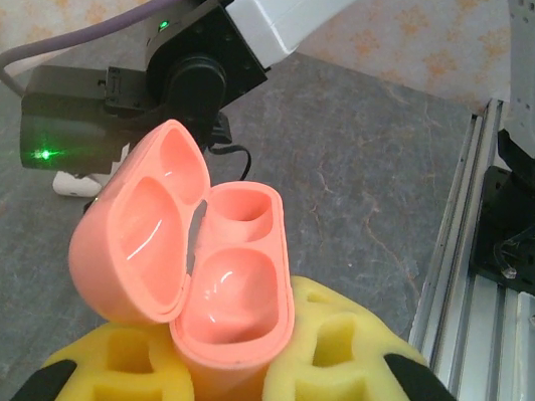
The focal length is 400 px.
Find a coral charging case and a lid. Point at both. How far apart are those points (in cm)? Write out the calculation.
Coral charging case: pixel (228, 315), depth ~ 7.2 cm
Lid: pixel (117, 234), depth ~ 5.8 cm
Gap in the image plane ~ 2.4 cm
Depth gap = 7.2 - 5.8 = 1.4 cm
Straight-line distance = sqrt(gap in the image plane**2 + depth gap**2) = sqrt(2.4**2 + 1.4**2) = 2.8 cm
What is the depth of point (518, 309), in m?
0.403
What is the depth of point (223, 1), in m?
0.212
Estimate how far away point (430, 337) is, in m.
0.375
